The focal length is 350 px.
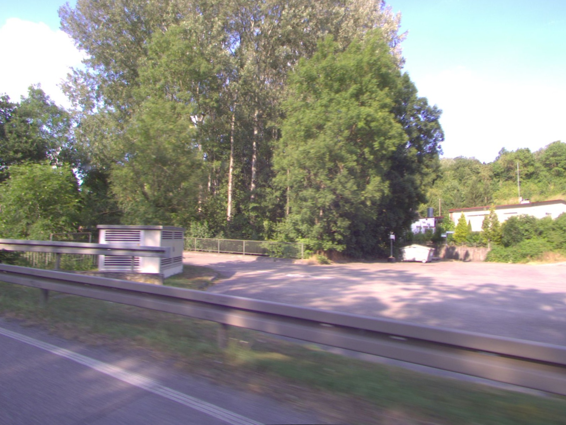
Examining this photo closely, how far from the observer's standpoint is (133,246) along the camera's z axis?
1046 centimetres

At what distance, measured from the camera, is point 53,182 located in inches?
690

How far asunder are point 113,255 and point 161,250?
2.50 m

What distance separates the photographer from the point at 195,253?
2632cm

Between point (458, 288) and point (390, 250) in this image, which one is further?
point (390, 250)

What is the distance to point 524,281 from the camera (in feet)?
48.7

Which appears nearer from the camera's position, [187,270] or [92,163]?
[187,270]

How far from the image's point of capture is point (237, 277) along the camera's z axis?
48.5 feet

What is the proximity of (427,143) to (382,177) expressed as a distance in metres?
6.61

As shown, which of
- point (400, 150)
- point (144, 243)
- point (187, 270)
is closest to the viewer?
point (144, 243)

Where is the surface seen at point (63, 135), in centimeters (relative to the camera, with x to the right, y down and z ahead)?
(-2134, -716, 3517)

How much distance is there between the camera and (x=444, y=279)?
607 inches

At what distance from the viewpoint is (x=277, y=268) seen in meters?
18.9

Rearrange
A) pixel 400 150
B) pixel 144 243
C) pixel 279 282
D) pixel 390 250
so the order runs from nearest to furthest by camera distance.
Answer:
pixel 144 243 < pixel 279 282 < pixel 400 150 < pixel 390 250

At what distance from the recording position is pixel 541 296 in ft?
37.0

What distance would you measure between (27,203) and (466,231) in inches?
1850

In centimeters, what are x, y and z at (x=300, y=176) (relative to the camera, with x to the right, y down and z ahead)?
(108, -204, 2051)

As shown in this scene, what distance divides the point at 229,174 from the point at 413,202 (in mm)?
19493

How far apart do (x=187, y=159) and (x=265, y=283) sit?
23.0ft

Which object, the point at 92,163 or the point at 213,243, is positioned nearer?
the point at 213,243

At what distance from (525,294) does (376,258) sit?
18.9m

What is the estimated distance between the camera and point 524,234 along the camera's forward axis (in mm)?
40167

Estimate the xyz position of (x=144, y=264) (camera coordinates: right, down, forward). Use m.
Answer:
(-4.68, 1.68, 12.06)
